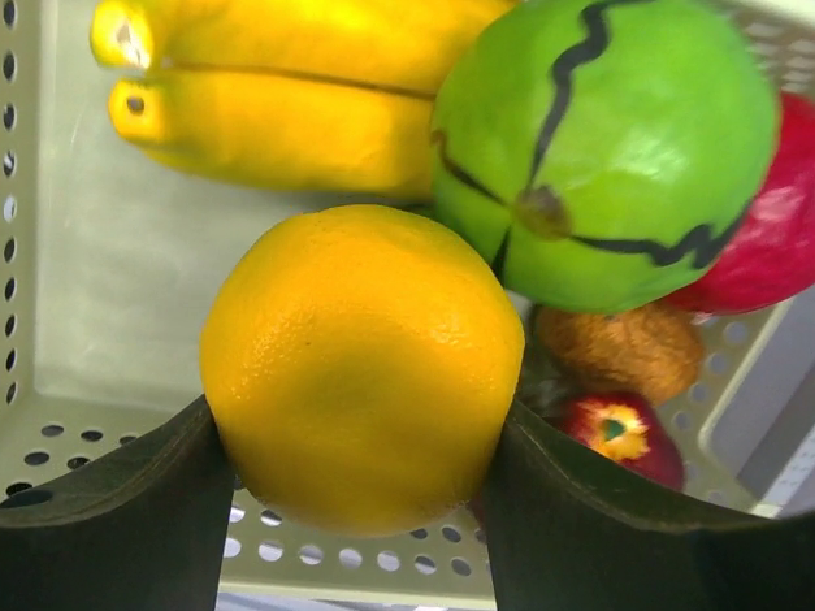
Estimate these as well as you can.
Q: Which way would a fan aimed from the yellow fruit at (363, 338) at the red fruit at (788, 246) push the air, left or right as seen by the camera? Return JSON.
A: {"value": "right"}
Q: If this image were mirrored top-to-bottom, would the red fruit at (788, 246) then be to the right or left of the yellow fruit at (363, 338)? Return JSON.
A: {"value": "right"}
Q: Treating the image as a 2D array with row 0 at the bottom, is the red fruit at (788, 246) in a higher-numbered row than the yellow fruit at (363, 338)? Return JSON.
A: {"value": "yes"}
